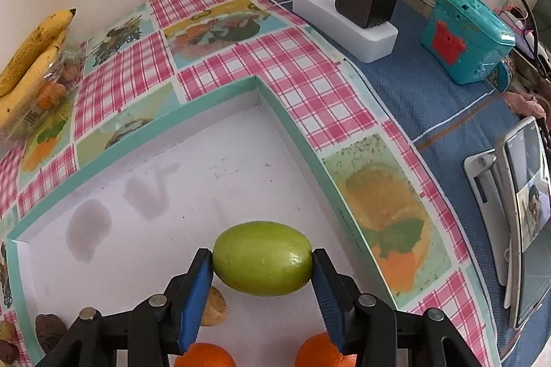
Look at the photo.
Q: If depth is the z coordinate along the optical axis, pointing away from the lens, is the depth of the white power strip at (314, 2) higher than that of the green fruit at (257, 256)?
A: Yes
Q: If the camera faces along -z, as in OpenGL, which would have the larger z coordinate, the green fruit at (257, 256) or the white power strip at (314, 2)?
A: The green fruit
